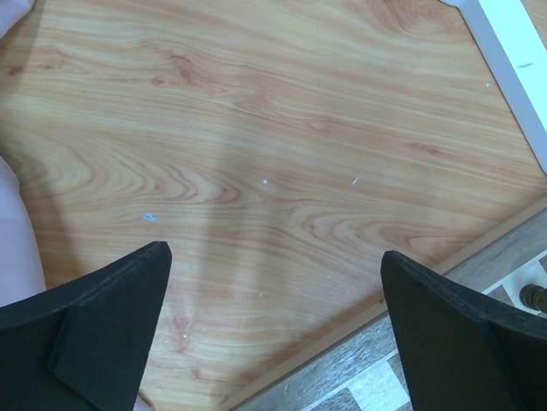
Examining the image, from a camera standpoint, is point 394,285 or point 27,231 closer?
point 394,285

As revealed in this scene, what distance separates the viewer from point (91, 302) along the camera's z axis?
0.089 meters

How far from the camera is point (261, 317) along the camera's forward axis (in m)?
0.255

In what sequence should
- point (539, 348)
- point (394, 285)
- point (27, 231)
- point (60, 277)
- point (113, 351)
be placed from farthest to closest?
1. point (60, 277)
2. point (27, 231)
3. point (394, 285)
4. point (113, 351)
5. point (539, 348)

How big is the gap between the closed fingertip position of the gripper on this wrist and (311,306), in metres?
0.123

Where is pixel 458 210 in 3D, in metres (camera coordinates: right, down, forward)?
(0.135, 0.003, 0.268)

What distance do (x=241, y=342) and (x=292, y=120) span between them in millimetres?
159

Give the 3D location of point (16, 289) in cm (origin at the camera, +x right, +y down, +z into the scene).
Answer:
(-14.2, 4.7, 20.2)

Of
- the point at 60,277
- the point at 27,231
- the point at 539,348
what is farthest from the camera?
the point at 60,277

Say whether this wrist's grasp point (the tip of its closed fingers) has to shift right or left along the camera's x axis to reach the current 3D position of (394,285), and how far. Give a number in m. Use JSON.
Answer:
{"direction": "right", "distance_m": 0.043}

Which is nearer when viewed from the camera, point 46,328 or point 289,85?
point 46,328

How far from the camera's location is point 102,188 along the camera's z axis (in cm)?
25.2

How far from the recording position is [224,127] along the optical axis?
10.22 inches

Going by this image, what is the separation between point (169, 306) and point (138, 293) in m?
0.142

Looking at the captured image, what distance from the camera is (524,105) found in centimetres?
26.1

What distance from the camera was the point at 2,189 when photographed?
8.42 inches

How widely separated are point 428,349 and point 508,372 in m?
0.036

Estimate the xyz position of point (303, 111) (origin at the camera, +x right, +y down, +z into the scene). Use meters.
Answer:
(0.022, -0.067, 0.264)

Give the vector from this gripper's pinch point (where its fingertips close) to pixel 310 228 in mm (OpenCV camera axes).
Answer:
(26, -4, 111)

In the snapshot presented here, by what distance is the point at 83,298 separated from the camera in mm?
88

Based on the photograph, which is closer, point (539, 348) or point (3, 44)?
point (539, 348)

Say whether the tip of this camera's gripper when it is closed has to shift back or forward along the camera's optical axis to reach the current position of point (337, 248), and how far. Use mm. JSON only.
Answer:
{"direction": "forward", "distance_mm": 112}

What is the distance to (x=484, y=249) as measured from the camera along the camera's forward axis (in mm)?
244

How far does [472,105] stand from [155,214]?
243 mm

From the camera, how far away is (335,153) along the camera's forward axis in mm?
264

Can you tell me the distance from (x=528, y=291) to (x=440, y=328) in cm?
19.1

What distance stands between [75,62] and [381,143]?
22.2 cm
